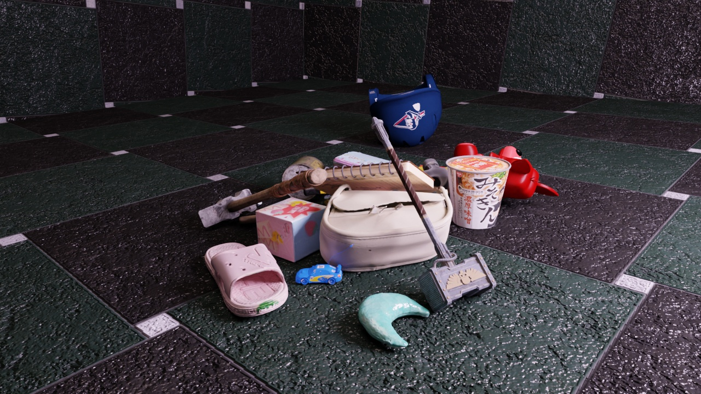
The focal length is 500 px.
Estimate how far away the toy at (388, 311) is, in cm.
67.0
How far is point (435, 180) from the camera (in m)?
1.191
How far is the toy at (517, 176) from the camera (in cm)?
109.7
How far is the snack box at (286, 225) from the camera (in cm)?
90.3
